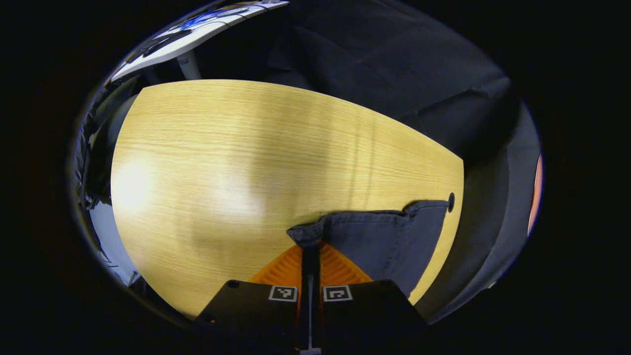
d(the surface at x=196, y=199, the table seen at x=246, y=158) ... 7 cm.
the table seen at x=246, y=158 distance from lens ... 14 cm.
sensor-to-surface at x=345, y=139 distance ... 17 cm.
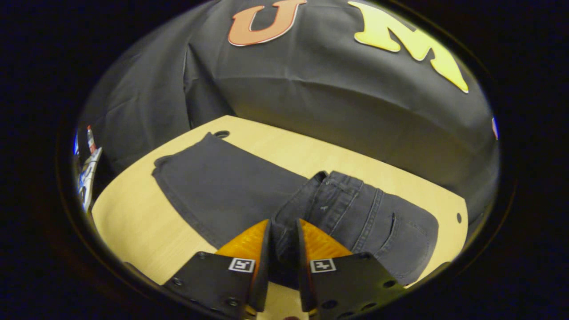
d(the surface at x=389, y=157, the surface at x=337, y=79) ... 29 cm.
the surface at x=300, y=103 distance from lens ... 40 cm.
sensor-to-surface at x=290, y=117 distance ... 44 cm.
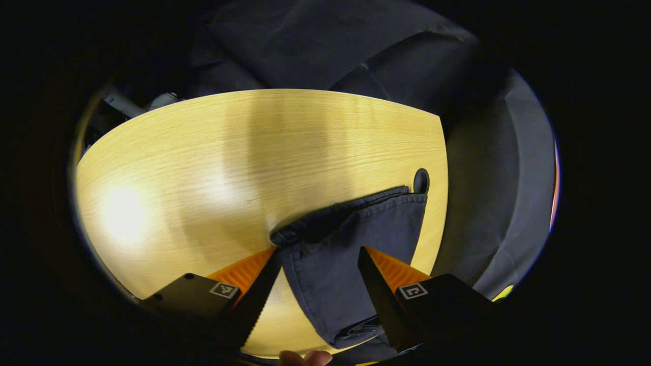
d(the jeans seen at x=351, y=254, the surface at x=424, y=217) ... 19 cm.
the surface at x=387, y=136 distance from lens ... 20 cm.
sensor-to-table seen at x=203, y=168 distance ... 11 cm.
